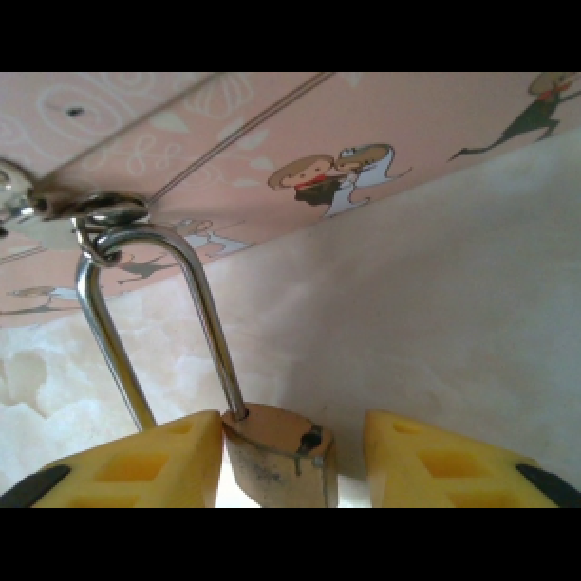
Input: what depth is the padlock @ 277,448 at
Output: 8.8 cm.
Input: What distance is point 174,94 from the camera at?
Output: 4.3 cm.
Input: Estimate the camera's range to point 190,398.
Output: 12.4 cm.
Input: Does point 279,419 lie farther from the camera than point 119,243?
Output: Yes.
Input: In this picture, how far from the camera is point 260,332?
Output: 11.4 cm.
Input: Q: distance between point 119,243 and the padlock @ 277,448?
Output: 6.0 cm.
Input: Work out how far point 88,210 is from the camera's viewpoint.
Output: 6.0 cm.
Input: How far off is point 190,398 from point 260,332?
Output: 3.6 cm.
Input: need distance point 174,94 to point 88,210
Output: 2.8 cm.
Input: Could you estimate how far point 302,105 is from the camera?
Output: 5.1 cm.
